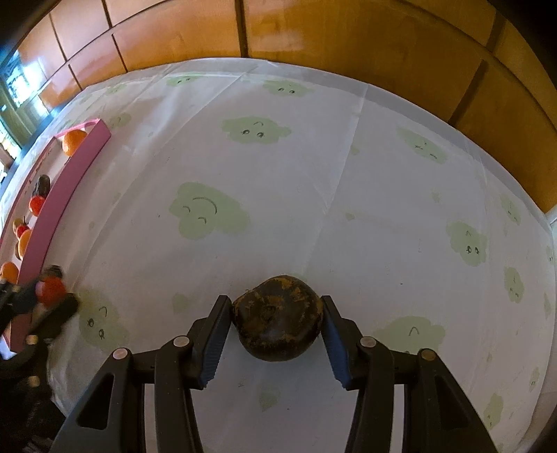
What distance separates the spot at (286, 154) from the camera? I need it in inches. Digits only. -> 6.7
Compute the depth of the spot at (332, 225) in camera coordinates. I need it in inches. Digits only. -> 5.8
Please tell me the depth of the spot at (288, 389) as seen from the camera. I need it in inches. Digits only. -> 4.2
Determine whether the spot at (161, 278) or the spot at (382, 91) is closer to the camera. -> spot at (161, 278)
What's the camera's distance to the spot at (236, 367)? I need it in inches. Digits only. -> 4.4
